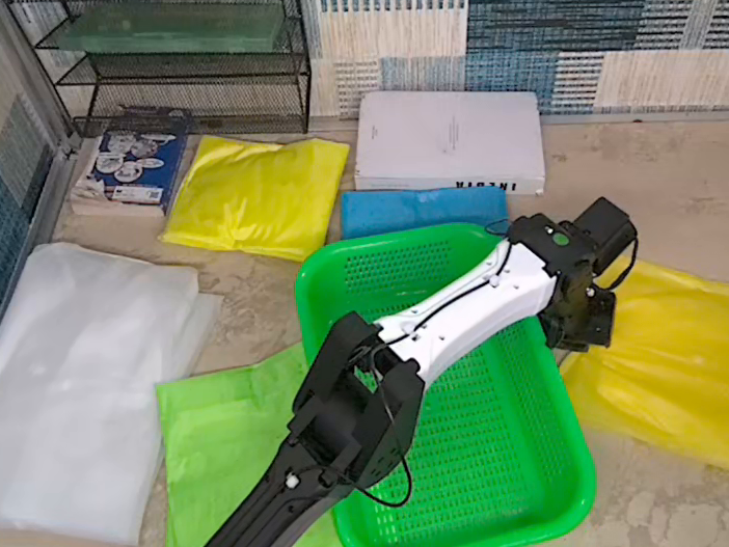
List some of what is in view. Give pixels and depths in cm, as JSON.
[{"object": "white flat box", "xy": [405, 139], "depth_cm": 116.1}]
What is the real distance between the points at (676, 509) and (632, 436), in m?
0.09
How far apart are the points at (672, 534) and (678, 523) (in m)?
0.01
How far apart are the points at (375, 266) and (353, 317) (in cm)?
30.3
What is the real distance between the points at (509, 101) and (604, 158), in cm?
16.9
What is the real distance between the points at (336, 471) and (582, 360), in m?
0.42
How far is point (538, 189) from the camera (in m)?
1.12
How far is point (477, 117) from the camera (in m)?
1.20
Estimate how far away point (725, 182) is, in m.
1.15
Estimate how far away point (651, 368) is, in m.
0.94
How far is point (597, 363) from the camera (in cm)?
95.3
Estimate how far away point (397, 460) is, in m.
0.66
